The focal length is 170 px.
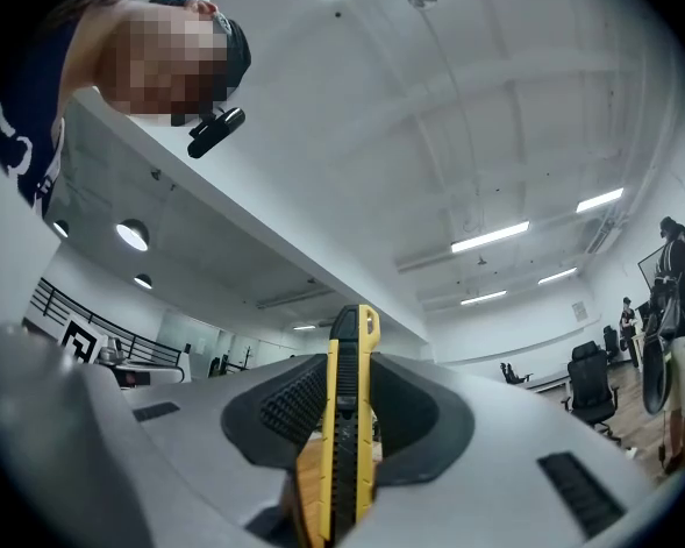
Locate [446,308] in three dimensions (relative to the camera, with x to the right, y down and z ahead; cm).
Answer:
(332.0, 113.8, 511.3)

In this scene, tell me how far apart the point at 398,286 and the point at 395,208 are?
1.593 metres

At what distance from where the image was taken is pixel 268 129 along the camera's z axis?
1488 millimetres

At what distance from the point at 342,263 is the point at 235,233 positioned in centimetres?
265.5

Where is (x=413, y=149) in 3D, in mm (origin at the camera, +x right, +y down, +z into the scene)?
(885, -1561, 1829)

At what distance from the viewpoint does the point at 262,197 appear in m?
1.213

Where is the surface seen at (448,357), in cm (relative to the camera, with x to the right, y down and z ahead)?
(320.5, 257.2, 458.7)

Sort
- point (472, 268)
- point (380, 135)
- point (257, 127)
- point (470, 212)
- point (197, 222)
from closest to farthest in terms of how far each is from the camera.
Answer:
point (257, 127)
point (380, 135)
point (470, 212)
point (197, 222)
point (472, 268)

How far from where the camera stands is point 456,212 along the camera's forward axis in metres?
2.502

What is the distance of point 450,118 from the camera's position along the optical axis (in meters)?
1.421

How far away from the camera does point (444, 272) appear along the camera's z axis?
12.616 ft

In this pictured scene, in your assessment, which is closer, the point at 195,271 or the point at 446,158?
the point at 446,158

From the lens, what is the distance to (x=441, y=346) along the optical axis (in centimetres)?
484.6

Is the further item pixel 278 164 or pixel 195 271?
pixel 195 271

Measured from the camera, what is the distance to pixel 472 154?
168.4 cm

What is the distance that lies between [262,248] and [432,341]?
18.110 ft

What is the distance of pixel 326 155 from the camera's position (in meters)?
1.999

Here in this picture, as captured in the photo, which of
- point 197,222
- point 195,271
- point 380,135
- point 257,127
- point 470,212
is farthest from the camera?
point 195,271

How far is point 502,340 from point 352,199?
549.5 centimetres

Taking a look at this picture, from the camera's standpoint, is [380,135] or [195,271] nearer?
[380,135]

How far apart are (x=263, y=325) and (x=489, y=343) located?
24.715 ft

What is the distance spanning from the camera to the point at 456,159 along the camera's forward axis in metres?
1.826

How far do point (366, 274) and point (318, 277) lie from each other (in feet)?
2.749
